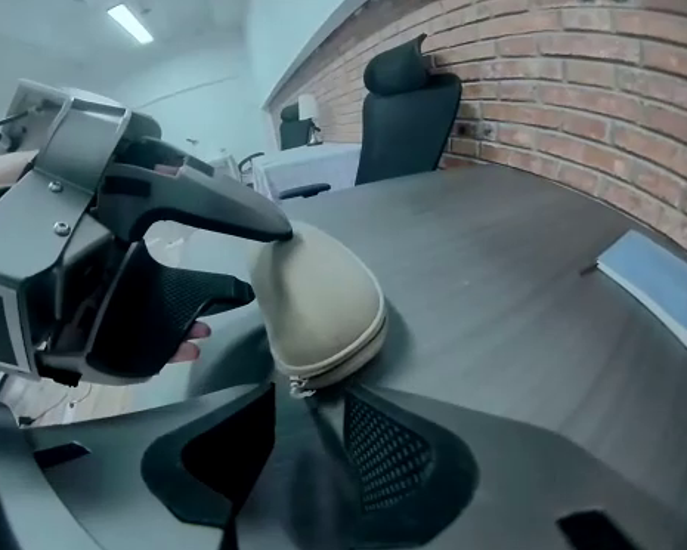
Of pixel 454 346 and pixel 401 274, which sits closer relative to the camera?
pixel 454 346

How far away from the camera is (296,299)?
114 mm

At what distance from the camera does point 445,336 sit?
14.1 centimetres

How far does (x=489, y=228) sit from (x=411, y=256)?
12.4 cm

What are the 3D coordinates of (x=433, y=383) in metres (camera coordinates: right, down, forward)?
(0.052, 0.061, 0.116)

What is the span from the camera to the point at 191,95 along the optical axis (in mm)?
2398

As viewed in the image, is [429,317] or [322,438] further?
[429,317]

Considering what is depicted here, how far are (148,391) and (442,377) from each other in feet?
0.657

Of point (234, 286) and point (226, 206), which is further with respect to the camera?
point (234, 286)

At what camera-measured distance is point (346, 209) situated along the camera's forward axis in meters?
0.337

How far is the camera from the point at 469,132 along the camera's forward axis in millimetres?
575

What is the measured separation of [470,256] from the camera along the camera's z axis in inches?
8.24

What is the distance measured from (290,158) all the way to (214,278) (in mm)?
1064

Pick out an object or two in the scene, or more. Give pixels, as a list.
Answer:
- brick wall (613, 53)

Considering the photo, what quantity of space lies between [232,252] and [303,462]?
25.3cm

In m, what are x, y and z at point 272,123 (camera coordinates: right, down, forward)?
(-1.096, -2.497, 3.098)

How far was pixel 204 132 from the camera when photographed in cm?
274.7

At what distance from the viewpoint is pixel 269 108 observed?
115.81 inches
